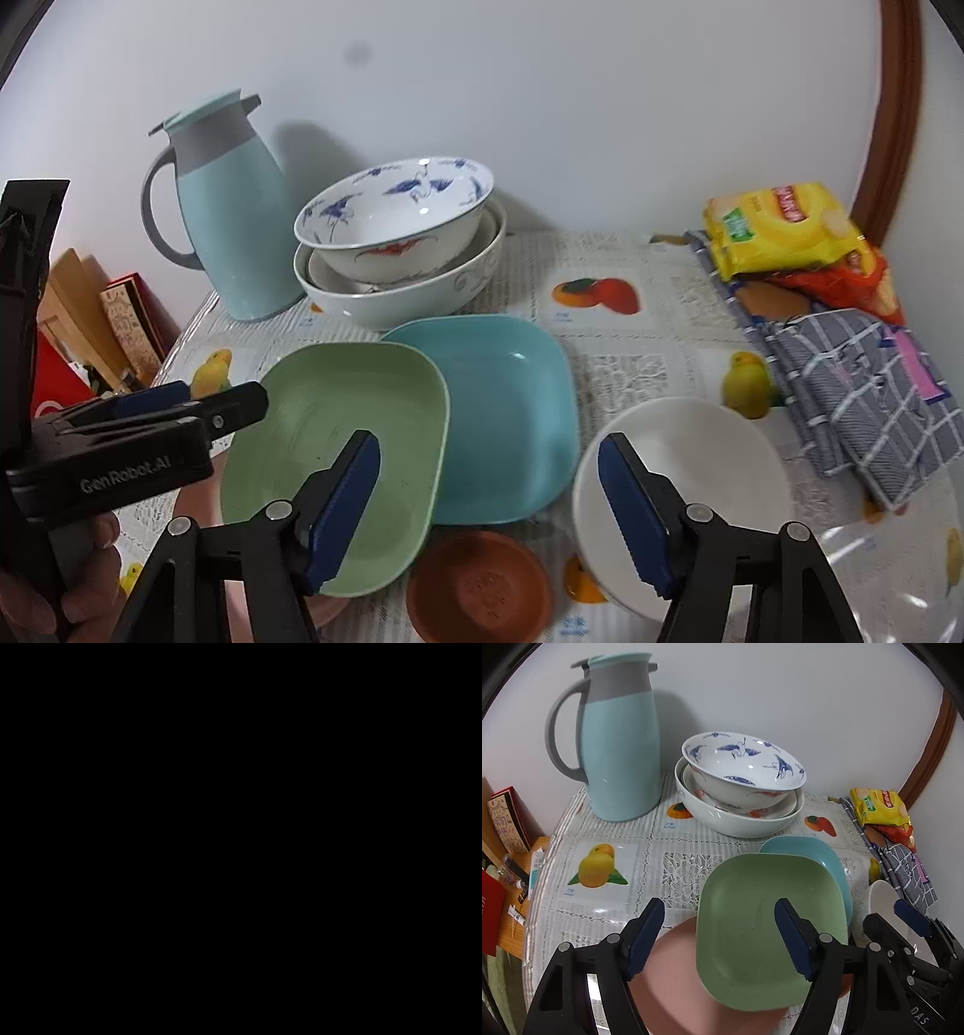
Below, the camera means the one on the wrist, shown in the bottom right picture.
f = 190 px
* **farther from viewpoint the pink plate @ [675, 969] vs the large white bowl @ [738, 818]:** large white bowl
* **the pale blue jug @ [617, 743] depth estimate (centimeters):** 16.7
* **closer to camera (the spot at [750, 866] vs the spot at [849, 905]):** spot at [750, 866]
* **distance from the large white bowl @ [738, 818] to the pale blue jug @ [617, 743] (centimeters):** 16.5
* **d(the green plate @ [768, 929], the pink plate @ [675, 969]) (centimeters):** 9.9
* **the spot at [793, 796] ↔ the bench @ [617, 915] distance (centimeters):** 28.6
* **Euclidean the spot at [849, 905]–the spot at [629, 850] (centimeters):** 30.4
